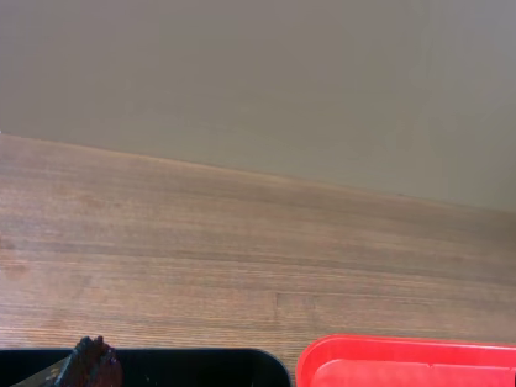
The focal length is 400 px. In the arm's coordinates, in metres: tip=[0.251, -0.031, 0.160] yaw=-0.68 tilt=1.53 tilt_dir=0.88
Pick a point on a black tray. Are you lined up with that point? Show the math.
Black tray: pixel (178, 380)
Spot straight below the gripper: below the image
Gap right in the image: about -0.052 m
Gap up in the image: about 0.110 m
Image right, in the arm's axes = (cos(yaw), sin(yaw)) = (cos(-0.68), sin(-0.68)) = (0.778, -0.629)
Image up, in the arm's axes = (-sin(yaw), cos(yaw)) = (0.629, 0.778)
Move = gap right * image right + gap up * image up = -0.052 * (0.778, -0.629) + 0.110 * (0.629, 0.778) = (0.029, 0.118) m
New position = tip + move = (0.251, -0.031) + (0.029, 0.118) = (0.280, 0.087) m
Length of the move = sqrt(0.029^2 + 0.118^2) = 0.122 m
Lined up (within 0.02 m)? 0.122 >= 0.02, so no
